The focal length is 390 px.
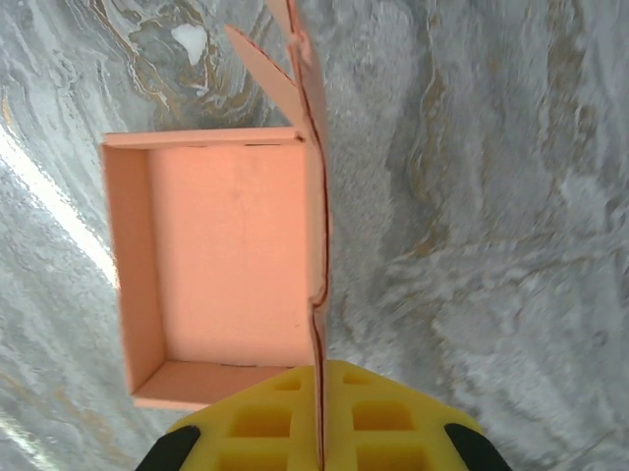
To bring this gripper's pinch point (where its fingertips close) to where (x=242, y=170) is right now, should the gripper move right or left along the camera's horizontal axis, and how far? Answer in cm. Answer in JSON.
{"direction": "left", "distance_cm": 4.4}

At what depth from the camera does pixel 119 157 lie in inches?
8.00

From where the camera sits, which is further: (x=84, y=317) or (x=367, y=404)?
(x=84, y=317)

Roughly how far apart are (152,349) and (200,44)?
0.612ft

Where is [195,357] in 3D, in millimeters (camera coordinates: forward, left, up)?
(249, 79, -79)

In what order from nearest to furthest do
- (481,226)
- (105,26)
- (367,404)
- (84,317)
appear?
(367,404) < (105,26) < (84,317) < (481,226)

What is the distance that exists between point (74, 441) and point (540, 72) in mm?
410

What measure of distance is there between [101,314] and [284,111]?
0.177 m

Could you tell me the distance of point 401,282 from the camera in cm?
27.6

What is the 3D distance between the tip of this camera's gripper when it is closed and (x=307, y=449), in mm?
36

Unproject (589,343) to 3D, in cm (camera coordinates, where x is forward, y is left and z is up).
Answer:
(31.3, -22.5, -8.9)

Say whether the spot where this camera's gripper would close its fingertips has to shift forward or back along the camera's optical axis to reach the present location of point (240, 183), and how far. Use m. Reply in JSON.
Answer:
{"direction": "forward", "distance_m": 0.134}

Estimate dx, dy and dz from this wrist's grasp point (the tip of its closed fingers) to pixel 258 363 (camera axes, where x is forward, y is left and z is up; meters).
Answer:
(0.153, 0.038, -0.047)

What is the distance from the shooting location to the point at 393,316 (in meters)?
0.282

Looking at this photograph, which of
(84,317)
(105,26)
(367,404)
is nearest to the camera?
(367,404)

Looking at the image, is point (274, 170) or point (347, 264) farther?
point (347, 264)

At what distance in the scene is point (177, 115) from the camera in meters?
0.230

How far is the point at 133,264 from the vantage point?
0.219 metres

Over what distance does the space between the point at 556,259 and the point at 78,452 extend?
1.242 feet

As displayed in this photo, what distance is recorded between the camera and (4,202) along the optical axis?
227mm

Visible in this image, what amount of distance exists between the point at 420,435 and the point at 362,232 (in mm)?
207

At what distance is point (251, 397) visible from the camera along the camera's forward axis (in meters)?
0.073

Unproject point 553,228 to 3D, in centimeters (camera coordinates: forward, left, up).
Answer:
(28.4, -17.7, 0.6)

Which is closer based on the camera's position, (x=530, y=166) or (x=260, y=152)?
(x=260, y=152)

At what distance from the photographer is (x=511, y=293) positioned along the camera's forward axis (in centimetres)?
29.1

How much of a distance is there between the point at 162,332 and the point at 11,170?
0.131 metres

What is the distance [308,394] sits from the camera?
0.075 metres
